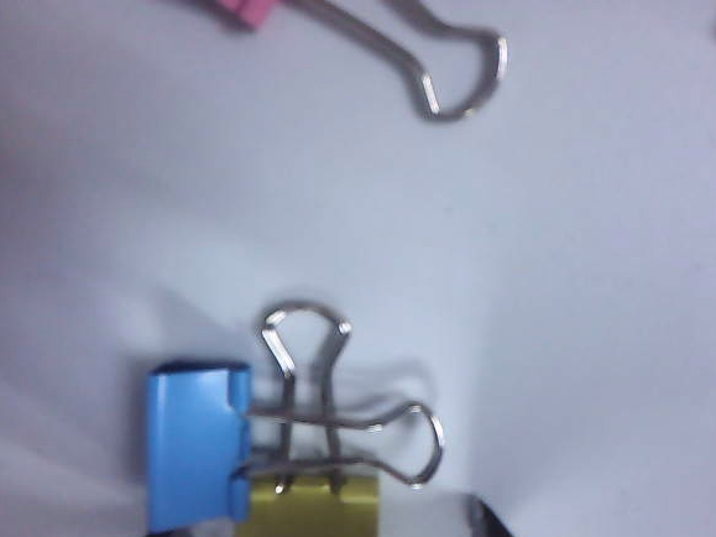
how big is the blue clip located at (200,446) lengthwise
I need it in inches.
Looks like 1.0 inches.
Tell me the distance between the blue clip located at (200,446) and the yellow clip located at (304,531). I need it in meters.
approx 0.023 meters
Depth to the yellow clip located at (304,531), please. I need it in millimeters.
Roughly 97 millimeters from the viewpoint.
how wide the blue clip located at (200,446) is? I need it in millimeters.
It measures about 16 millimeters.
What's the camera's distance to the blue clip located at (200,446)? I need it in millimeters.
Somewhere near 92 millimeters.
